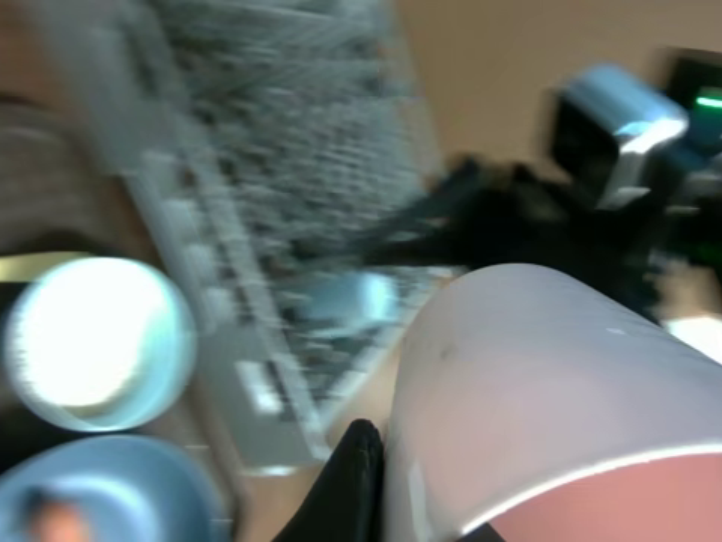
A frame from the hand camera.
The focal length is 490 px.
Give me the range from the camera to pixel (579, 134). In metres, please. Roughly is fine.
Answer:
Approx. 0.19 metres
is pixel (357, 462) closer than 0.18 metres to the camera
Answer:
Yes
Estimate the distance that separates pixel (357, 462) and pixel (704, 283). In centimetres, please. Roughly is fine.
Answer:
Approx. 27 centimetres
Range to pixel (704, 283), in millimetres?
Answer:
Approx. 260 millimetres
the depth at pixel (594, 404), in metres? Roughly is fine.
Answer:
Approx. 0.06 metres
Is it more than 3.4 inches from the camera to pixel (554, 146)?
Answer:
Yes
